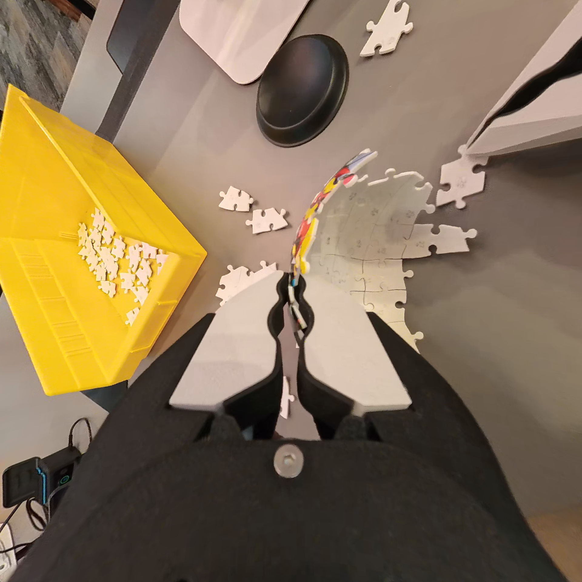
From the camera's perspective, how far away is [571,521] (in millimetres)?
148

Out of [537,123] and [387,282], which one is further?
[387,282]

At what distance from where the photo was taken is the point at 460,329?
170mm

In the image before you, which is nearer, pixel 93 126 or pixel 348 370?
pixel 348 370

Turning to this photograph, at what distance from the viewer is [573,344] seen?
5.67 inches

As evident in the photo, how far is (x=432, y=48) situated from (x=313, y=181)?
0.12 metres

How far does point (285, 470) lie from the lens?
51 millimetres

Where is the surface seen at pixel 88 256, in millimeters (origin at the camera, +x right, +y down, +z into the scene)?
(-329, -56, 397)

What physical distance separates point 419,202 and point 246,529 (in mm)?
176

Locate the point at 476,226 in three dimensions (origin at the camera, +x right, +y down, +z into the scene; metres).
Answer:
(0.124, -0.043, 0.164)

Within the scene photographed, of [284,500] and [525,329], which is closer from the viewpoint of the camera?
[284,500]

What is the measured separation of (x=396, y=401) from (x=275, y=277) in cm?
7.2

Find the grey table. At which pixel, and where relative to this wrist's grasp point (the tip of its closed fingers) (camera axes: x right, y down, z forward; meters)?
(503, 315), offset (0.138, 0.026, 0.016)

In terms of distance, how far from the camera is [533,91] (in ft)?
0.40

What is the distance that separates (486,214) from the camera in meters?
0.16

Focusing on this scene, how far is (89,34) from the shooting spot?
1.260 ft

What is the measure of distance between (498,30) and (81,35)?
270.4 centimetres

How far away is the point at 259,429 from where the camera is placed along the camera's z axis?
23.8 centimetres

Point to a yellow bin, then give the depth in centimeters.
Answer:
(78, 157), 24.0 centimeters

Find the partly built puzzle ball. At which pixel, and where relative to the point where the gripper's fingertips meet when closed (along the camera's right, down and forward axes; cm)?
(362, 239), offset (5.2, -2.7, 3.5)
